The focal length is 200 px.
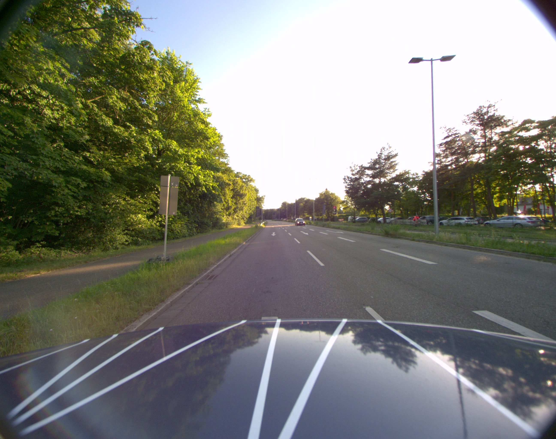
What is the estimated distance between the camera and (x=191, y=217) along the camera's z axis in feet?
55.6

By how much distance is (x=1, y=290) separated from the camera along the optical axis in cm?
454

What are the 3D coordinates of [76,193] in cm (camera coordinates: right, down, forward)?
(-807, -111, 778)

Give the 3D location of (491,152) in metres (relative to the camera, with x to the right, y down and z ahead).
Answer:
(33.98, -11.12, 31.24)

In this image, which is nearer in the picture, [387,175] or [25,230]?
[25,230]

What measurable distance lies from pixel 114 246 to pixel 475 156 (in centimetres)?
6010

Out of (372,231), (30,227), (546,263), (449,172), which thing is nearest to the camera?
(546,263)

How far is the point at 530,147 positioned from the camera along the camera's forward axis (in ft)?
89.4

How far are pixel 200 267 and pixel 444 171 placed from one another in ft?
167

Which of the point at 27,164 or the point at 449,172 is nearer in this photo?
the point at 27,164

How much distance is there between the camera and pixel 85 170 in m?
7.88

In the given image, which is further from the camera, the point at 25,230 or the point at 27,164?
the point at 25,230

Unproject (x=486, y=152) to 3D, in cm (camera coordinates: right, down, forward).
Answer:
(3337, -1104, 3144)

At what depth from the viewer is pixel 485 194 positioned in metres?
37.0

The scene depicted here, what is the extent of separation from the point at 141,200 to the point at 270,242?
27.6 ft

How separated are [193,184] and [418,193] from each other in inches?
2069

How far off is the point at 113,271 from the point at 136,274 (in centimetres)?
200

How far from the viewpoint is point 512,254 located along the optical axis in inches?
265

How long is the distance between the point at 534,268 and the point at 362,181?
37.6 m

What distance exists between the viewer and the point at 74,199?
7.73m

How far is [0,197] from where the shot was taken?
6.04 metres

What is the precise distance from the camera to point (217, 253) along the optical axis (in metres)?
8.72

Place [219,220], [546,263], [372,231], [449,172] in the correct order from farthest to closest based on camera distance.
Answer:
[449,172]
[219,220]
[372,231]
[546,263]
